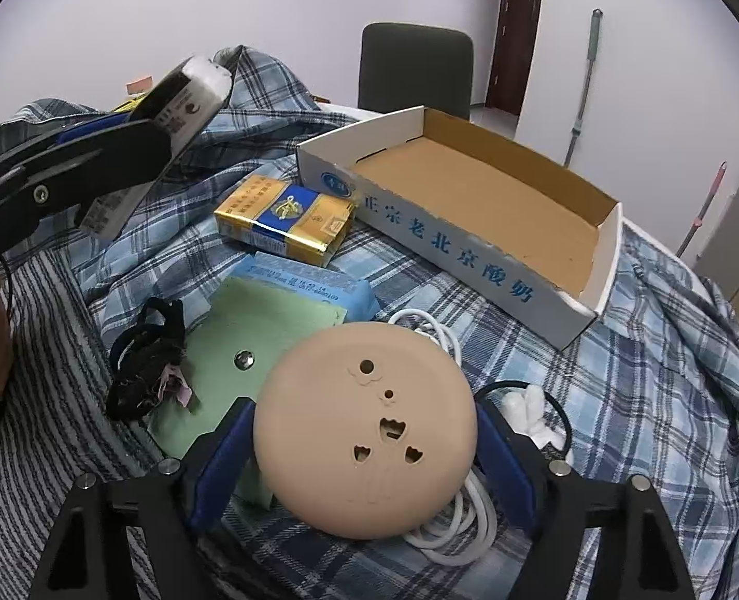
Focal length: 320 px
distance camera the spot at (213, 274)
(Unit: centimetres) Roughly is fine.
Roughly 20 centimeters from the viewpoint.

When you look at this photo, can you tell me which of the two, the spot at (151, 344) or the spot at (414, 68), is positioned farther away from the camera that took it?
The farther one is the spot at (414, 68).

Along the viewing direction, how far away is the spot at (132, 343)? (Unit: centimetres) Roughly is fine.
Roughly 11 centimeters.

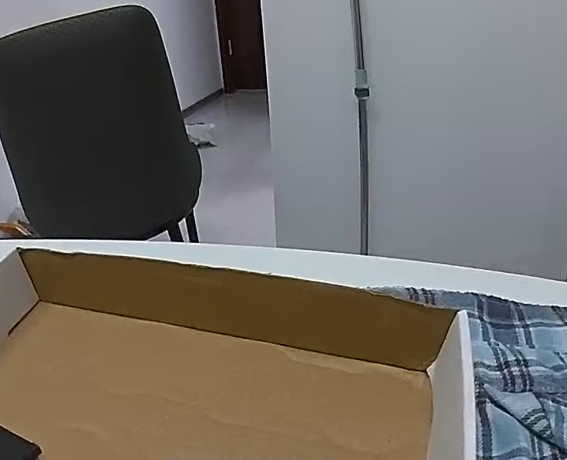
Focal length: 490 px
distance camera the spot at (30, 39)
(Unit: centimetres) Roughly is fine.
Roughly 77 centimeters from the viewpoint.

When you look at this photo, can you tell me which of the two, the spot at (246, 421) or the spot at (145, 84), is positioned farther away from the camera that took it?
The farther one is the spot at (145, 84).

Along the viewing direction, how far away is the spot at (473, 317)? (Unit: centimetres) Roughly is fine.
Roughly 26 centimeters.

